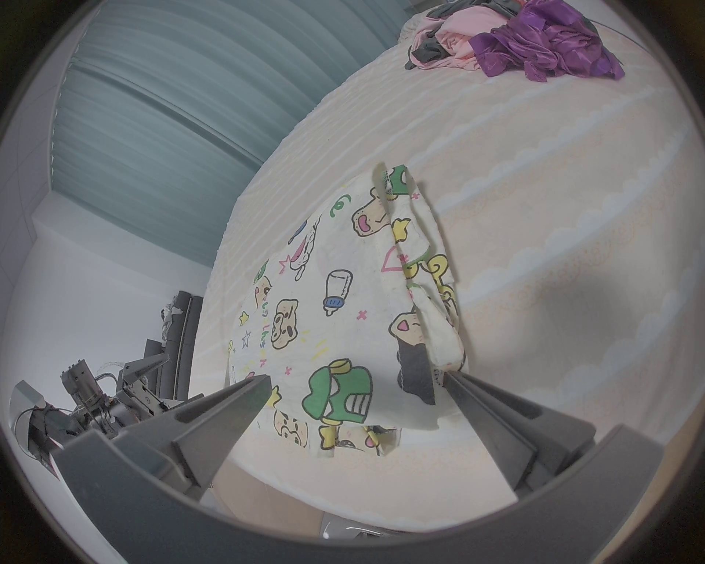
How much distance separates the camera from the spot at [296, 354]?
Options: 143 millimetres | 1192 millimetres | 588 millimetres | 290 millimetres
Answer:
143 millimetres
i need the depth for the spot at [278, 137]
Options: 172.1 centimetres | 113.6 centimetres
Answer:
113.6 centimetres
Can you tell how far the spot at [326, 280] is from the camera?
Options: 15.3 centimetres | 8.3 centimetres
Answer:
15.3 centimetres
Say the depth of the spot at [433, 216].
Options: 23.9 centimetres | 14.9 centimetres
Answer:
14.9 centimetres
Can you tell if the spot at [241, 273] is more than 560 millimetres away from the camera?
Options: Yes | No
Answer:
No
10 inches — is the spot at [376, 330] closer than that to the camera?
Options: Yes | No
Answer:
Yes
